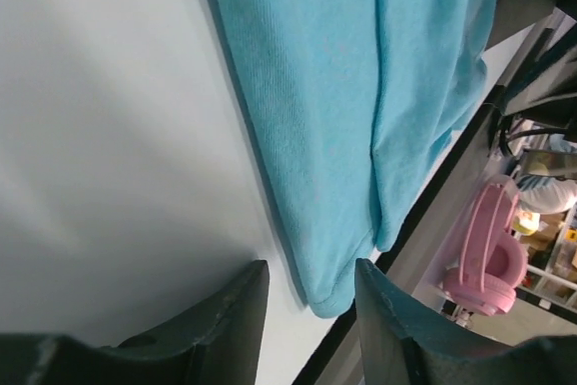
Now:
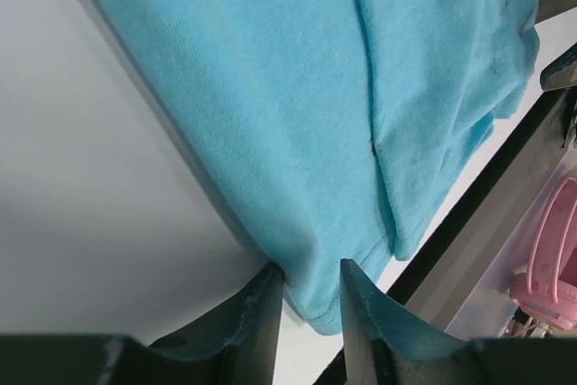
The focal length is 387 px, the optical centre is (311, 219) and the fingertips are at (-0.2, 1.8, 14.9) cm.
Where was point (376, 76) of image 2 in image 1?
[384, 93]
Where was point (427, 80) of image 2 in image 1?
[416, 98]
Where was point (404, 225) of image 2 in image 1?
[390, 219]
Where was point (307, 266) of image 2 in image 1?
[319, 254]
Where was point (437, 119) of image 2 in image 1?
[422, 130]
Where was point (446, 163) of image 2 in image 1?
[418, 167]
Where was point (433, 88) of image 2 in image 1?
[420, 104]
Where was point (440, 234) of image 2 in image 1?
[401, 231]
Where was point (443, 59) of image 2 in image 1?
[429, 81]
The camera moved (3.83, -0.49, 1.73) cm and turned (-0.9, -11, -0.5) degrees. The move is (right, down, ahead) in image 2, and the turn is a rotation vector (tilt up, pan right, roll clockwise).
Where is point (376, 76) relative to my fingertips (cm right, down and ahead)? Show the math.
Match in image 1: (384, 93)
Lens distortion: small
With the camera's turn undone = (384, 93) rotated by (0.9, 11, 0.5) degrees = (467, 80)
Shift in x = 467 − 376 = 91 px
Pixels from centre = 467 − 311 = 156 px
Depth = (focal length × move right − pixels from centre × move ahead) ÷ shift = (387 × 3.83 − 156 × 1.73) ÷ 91 = (1482.21 − 269.88) ÷ 91 = 1212.33 ÷ 91 = 13.3 cm
Right of the camera = (x − centre x) × depth ÷ focal length = (376 − 311) × 13.3 ÷ 387 = 2.2 cm
Down from the camera = (y − centre y) × depth ÷ focal length = (76 − 219) × 13.3 ÷ 387 = -4.9 cm
Offset = (right, down, depth) − fingertips = (2.2, -4.9, 13.3) − (-0.2, 1.8, 14.9) = (2.4, -6.7, -1.6) cm
Between the fingers? no
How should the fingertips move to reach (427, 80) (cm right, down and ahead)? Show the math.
Match in image 1: (416, 98)
Lens distortion: small
With the camera's turn undone = (416, 98) rotated by (0.9, 11, 0.5) degrees = (503, 83)
Shift in x = 503 − 427 = 76 px
Pixels from centre = 503 − 311 = 192 px
Depth = (focal length × move right − pixels from centre × move ahead) ÷ shift = (387 × 3.83 − 192 × 1.73) ÷ 76 = (1482.21 − 332.16) ÷ 76 = 1150.05 ÷ 76 = 15.1 cm
Right of the camera = (x − centre x) × depth ÷ focal length = (427 − 311) × 15.1 ÷ 387 = 4.5 cm
Down from the camera = (y − centre y) × depth ÷ focal length = (80 − 219) × 15.1 ÷ 387 = -5.4 cm
Offset = (right, down, depth) − fingertips = (4.5, -5.4, 15.1) − (-0.2, 1.8, 14.9) = (4.7, -7.2, 0.2) cm
Between the fingers? no
